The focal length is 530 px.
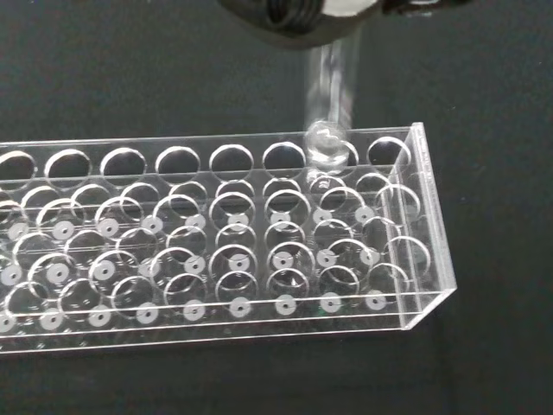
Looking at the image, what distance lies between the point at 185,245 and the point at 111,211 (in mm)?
46

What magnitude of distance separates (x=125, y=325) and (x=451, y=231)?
0.612ft

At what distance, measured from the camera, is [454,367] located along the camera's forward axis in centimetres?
27.3

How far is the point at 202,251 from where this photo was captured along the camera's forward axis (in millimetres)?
284

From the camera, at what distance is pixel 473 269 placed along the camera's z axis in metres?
0.295

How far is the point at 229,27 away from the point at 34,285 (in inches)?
8.22

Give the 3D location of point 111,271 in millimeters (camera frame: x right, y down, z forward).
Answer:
(-89, 34, 282)

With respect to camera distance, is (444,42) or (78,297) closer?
(78,297)

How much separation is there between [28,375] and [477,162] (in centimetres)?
27.6

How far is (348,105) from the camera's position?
0.340 meters

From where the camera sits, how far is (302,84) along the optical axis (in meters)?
0.346

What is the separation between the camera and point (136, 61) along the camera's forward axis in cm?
35.0

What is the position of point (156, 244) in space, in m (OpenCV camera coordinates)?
(-0.067, 0.020, 0.288)

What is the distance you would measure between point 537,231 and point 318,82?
161 millimetres

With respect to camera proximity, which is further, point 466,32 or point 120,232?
point 466,32

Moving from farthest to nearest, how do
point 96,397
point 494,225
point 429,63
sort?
point 429,63
point 494,225
point 96,397

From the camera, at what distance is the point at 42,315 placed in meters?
0.271

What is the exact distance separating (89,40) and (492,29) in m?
0.276

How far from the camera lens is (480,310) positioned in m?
0.285

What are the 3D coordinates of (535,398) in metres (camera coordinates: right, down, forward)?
(0.129, 0.096, 0.267)

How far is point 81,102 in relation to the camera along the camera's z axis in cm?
33.6

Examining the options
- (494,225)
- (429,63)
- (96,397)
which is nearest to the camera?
(96,397)

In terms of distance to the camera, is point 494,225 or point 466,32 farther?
point 466,32
